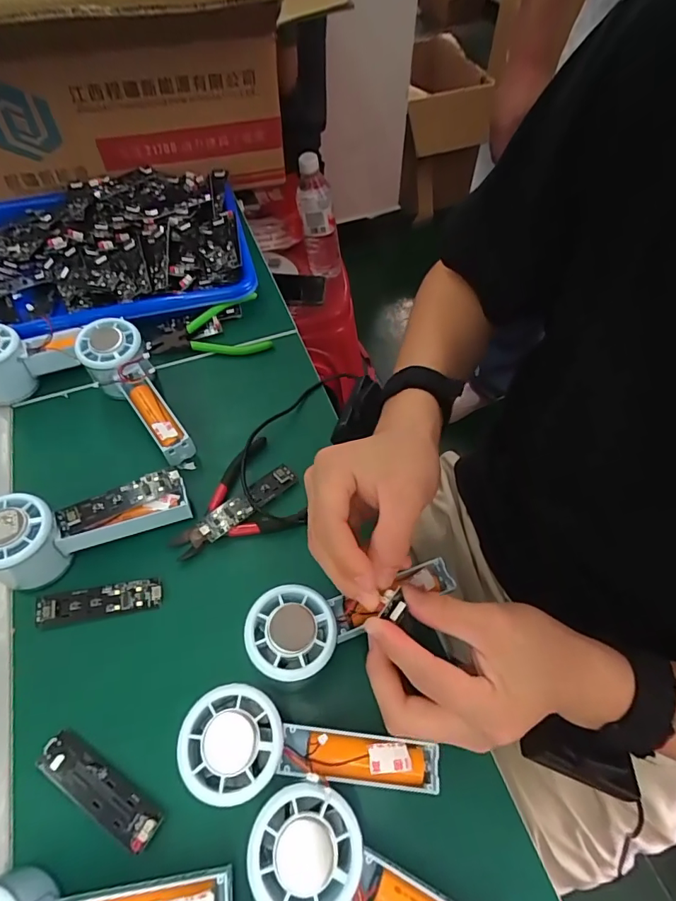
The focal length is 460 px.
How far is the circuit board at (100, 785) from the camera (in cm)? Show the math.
Opposite edges: (48, 742), (154, 836)
True size ≈ 9.0 cm
Apparent size = √((154 − 48)² + (836 − 742)²) = 142 px
Depth = focal length × true size / apparent size = 460 × 9.0 / 142 = 29.2 cm
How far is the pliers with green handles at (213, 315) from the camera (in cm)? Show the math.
Opposite edges: (148, 347), (272, 344)
True size ≈ 13.3 cm
Apparent size = √((272 − 148)² + (347 − 344)²) = 124 px
Depth = focal length × true size / apparent size = 460 × 13.3 / 124 = 49.3 cm
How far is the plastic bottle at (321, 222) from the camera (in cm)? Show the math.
Opposite edges: (305, 152), (328, 278)
True size ≈ 23.0 cm
Apparent size = √((328 − 305)² + (278 − 152)²) = 128 px
Depth = focal length × true size / apparent size = 460 × 23.0 / 128 = 82.7 cm
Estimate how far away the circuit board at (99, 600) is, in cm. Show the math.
Opposite edges: (35, 614), (163, 592)
True size ≈ 9.9 cm
Apparent size = √((163 − 35)² + (614 − 592)²) = 130 px
Depth = focal length × true size / apparent size = 460 × 9.9 / 130 = 35.0 cm
